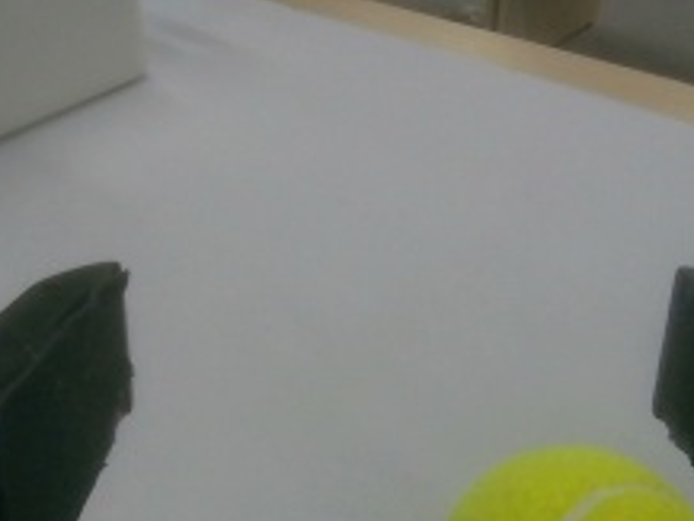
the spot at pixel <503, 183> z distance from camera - 37.0 centimetres
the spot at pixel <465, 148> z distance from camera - 40.0 centimetres
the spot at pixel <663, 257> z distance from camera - 32.2 centimetres
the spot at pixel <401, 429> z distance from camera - 25.0 centimetres
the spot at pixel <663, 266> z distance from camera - 31.7 centimetres
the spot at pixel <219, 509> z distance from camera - 22.6 centimetres
